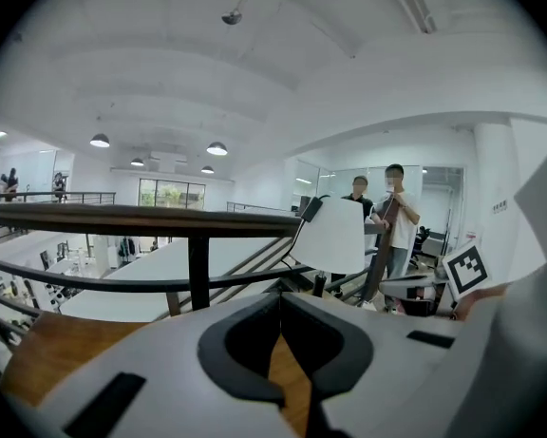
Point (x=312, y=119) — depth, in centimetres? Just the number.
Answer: 218.8
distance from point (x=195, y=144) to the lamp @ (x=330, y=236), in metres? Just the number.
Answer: 6.291
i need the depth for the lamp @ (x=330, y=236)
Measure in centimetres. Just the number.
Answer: 32.0
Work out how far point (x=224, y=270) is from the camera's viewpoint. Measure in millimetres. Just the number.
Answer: 2049
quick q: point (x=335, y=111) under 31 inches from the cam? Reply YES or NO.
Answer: NO
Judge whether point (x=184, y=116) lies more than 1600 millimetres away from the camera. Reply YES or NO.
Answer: YES
